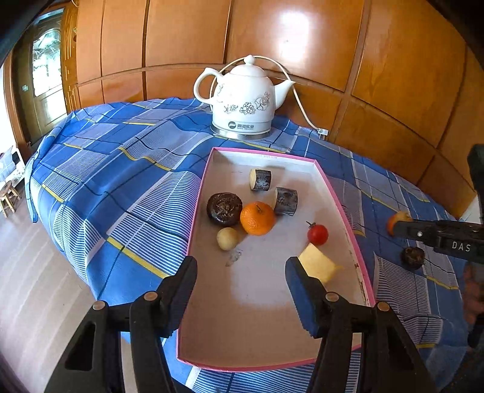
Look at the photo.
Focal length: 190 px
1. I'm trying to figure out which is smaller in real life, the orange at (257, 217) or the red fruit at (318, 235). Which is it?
the red fruit
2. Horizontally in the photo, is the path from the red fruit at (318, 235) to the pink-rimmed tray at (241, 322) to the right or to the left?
left
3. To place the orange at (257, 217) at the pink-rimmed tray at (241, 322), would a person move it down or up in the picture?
down
